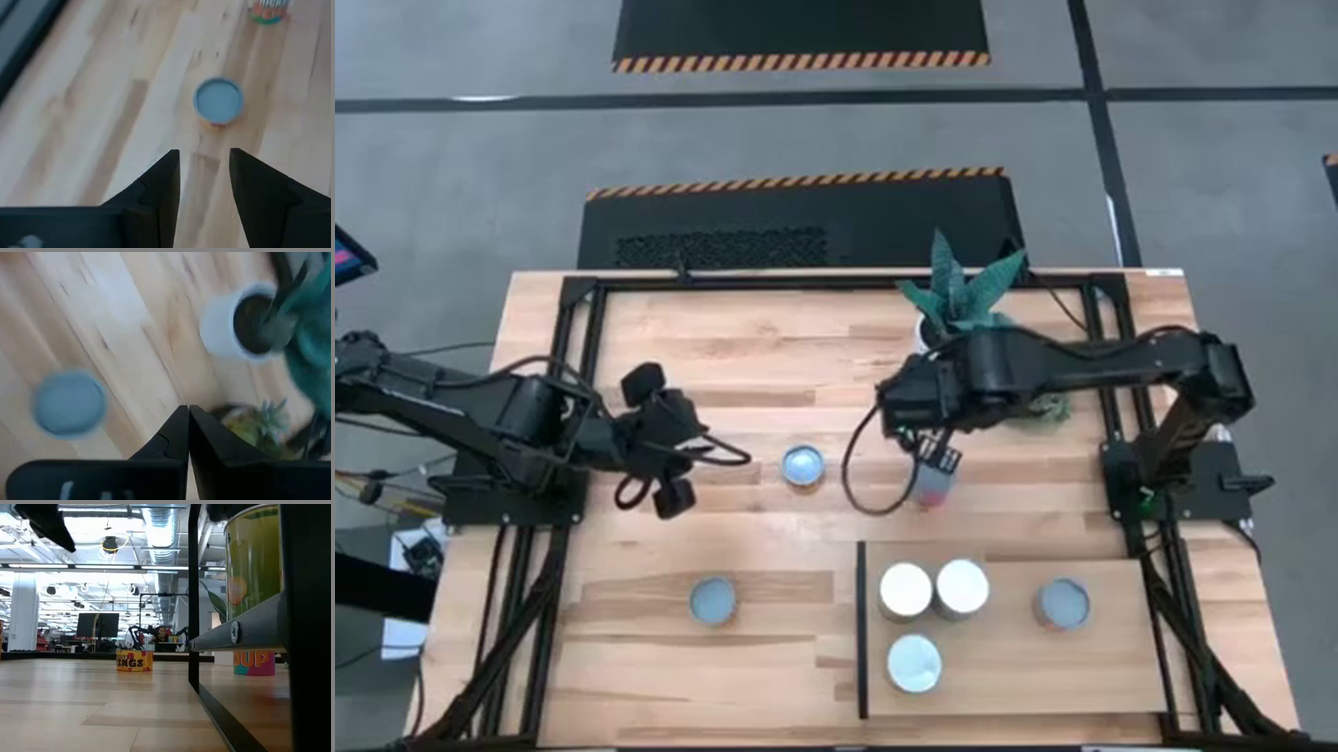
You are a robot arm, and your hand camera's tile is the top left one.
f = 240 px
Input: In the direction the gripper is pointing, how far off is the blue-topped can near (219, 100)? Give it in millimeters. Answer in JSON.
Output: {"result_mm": 203}
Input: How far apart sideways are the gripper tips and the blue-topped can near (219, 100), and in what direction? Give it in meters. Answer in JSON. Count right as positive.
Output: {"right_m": 0.037}
